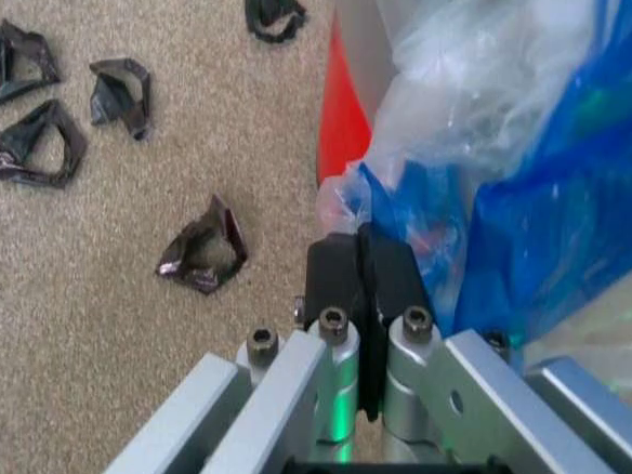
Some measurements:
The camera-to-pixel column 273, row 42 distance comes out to 343mm.
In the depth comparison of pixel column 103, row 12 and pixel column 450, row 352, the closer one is pixel column 450, row 352.
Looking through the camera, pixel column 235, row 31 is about 340mm away.
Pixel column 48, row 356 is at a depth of 260mm.
